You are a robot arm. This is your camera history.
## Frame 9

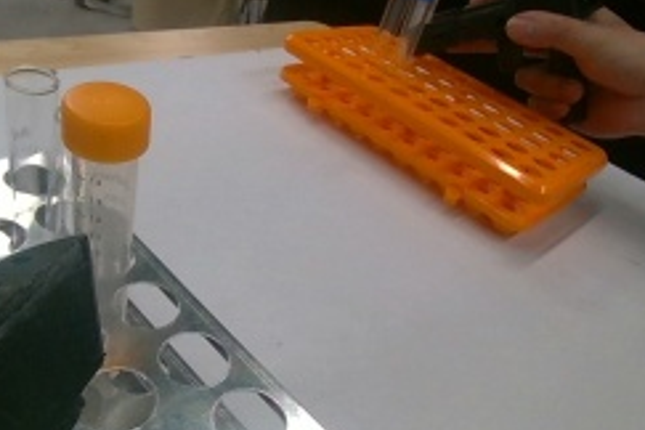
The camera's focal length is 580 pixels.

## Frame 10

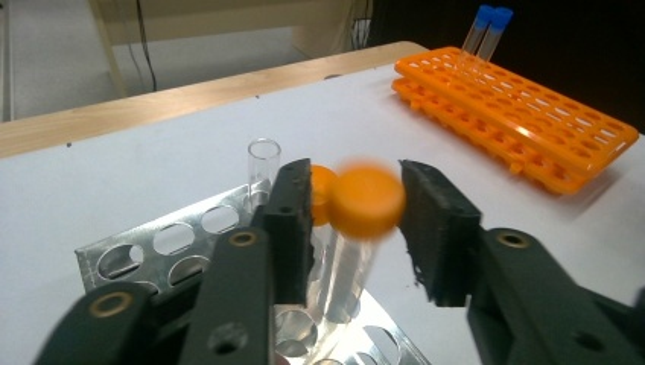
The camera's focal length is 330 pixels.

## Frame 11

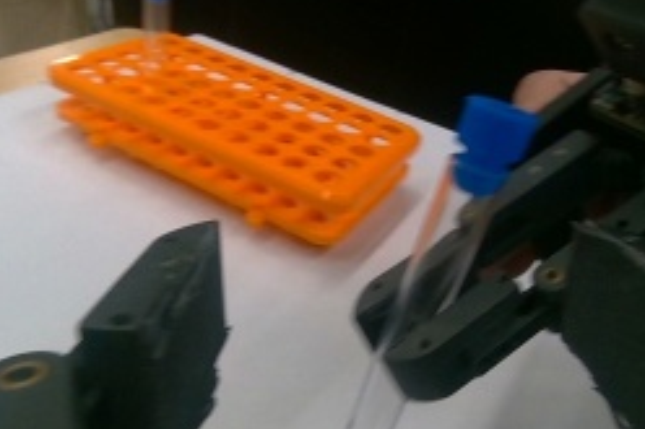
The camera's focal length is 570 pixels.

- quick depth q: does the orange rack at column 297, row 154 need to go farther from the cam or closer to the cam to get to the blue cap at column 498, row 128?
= closer
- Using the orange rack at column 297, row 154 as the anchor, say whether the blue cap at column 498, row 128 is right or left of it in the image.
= right
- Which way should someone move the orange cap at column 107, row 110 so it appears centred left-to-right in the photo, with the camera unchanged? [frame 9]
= right
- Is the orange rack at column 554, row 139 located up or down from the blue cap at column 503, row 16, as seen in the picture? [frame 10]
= down
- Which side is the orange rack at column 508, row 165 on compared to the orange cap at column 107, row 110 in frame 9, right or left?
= right
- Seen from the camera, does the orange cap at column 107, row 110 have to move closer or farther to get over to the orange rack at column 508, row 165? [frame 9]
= farther
